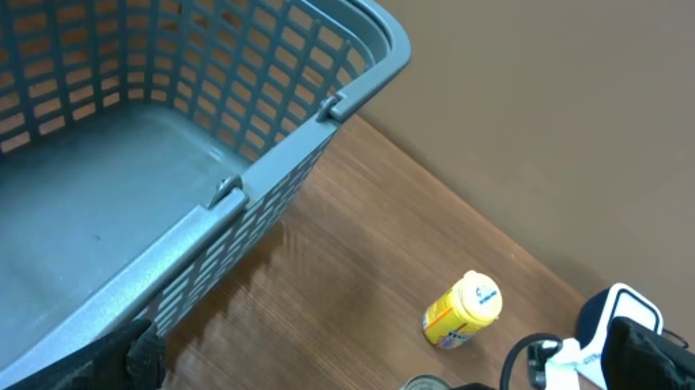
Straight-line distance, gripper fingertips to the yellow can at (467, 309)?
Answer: 15.7 in
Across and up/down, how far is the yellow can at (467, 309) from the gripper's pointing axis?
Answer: right by 3.5 in, then down by 10.0 in
